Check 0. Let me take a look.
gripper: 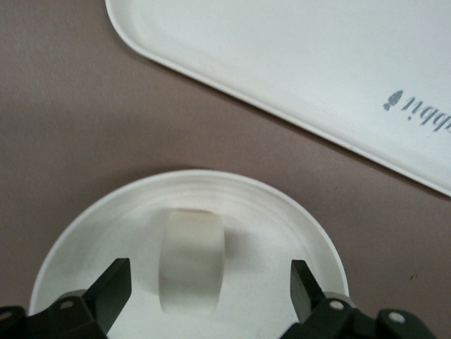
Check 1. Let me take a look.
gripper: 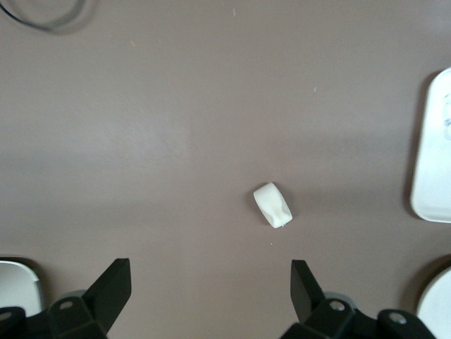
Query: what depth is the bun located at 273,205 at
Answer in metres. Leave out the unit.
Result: 0.393
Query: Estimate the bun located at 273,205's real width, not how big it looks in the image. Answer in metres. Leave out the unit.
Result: 0.039
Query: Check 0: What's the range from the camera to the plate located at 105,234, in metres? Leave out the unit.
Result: 0.168
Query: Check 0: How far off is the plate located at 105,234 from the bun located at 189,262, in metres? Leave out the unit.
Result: 0.061
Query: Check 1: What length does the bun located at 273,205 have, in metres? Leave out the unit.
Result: 0.066
